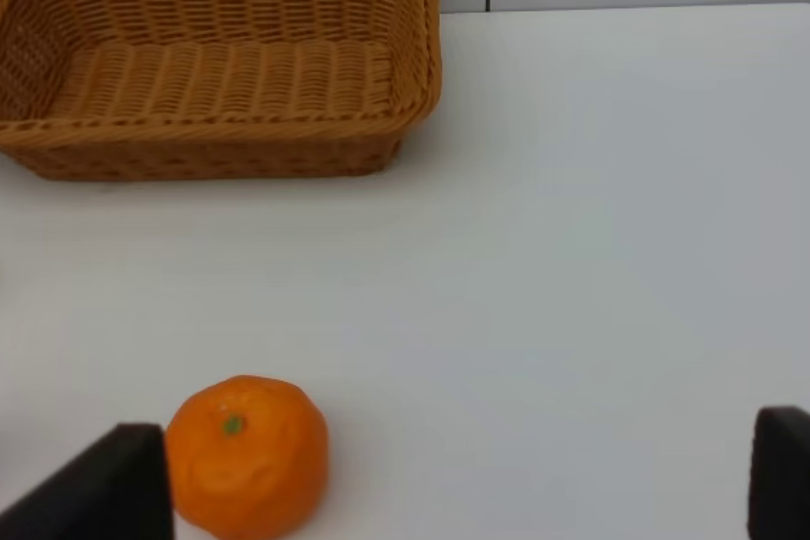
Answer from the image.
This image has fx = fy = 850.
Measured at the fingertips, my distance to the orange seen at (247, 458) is 257mm.
